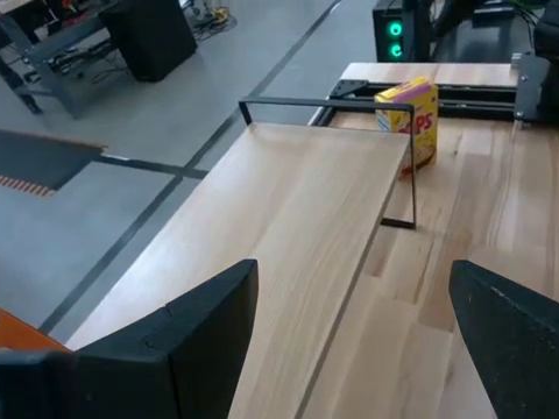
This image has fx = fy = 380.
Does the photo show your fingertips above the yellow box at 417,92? No.
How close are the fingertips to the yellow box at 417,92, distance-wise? Roughly 0.421 m.
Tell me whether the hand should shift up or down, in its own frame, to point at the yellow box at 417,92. Up.
